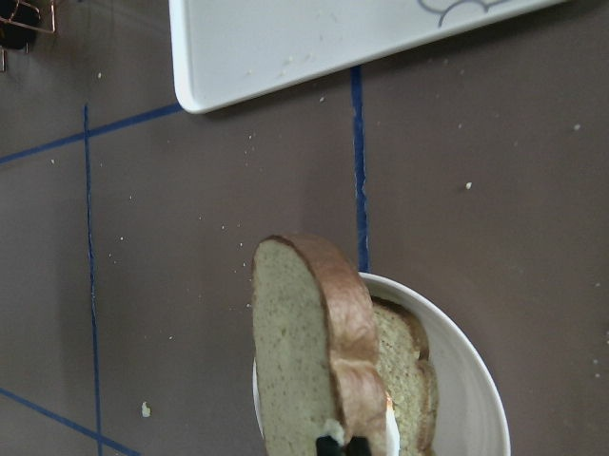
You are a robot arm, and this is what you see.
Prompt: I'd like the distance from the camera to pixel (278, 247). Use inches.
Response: 7 in

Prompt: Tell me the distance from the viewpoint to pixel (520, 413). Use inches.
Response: 11 in

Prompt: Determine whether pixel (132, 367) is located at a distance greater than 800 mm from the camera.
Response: nope

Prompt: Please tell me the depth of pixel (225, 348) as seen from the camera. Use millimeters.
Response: 433 mm

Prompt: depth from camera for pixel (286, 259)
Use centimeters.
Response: 18 cm

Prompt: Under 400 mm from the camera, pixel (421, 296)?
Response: yep

